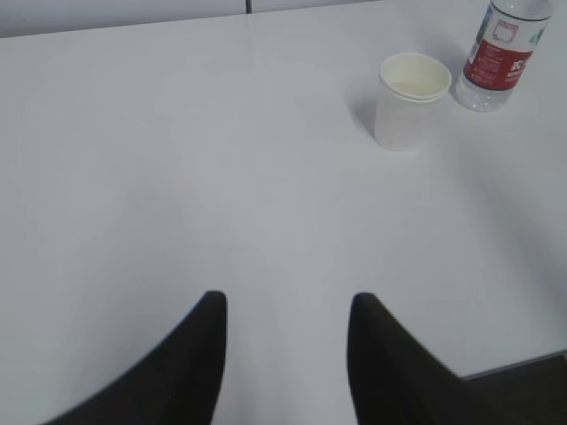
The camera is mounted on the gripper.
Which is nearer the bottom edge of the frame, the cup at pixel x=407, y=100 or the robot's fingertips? the robot's fingertips
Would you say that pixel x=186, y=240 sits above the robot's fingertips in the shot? yes
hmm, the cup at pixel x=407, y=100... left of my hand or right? right
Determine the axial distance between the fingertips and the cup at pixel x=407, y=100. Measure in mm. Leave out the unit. 325
